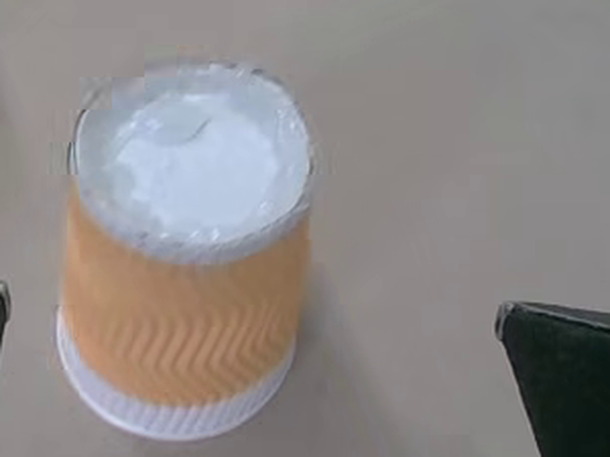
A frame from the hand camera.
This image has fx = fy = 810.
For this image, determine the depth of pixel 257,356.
Pixel 257,356 sits about 8.3 inches away.
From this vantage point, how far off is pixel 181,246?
About 6.5 inches from the camera.
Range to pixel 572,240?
11.2 inches or so.
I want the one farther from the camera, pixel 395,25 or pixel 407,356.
The farther one is pixel 395,25.
